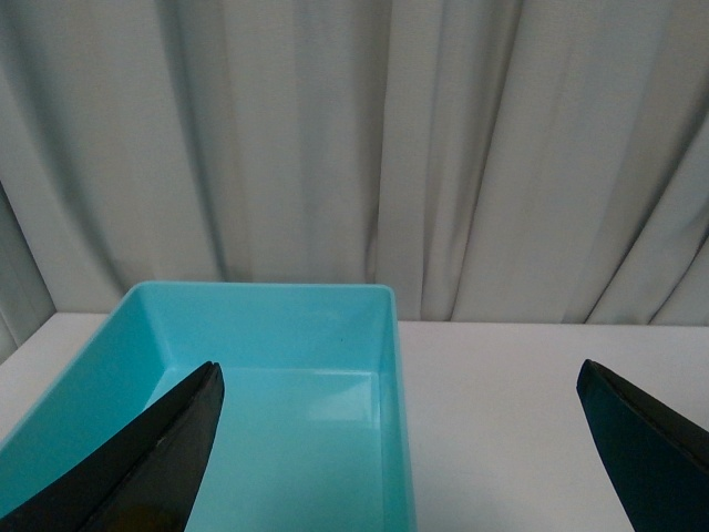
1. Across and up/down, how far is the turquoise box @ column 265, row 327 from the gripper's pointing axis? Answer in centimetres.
left: 9.6 cm, down: 19.5 cm
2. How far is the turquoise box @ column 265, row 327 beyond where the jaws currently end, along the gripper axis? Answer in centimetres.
27.3 cm
